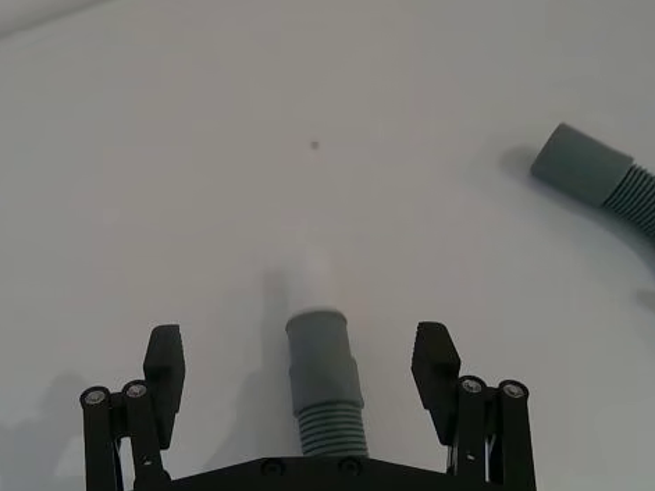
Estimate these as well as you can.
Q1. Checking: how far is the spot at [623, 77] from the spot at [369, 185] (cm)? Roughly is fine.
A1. 23 cm

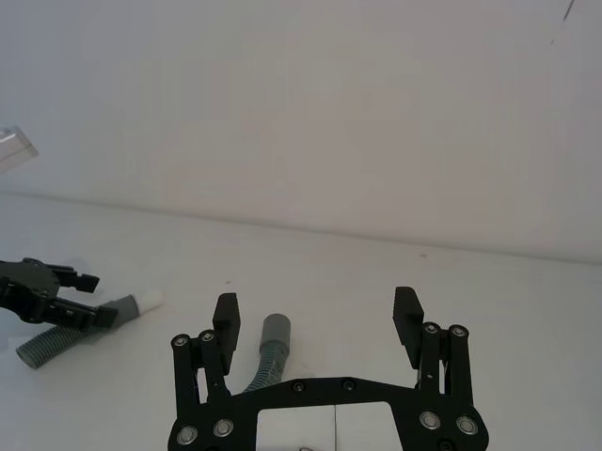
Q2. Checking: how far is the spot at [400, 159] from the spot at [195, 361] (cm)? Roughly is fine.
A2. 45 cm

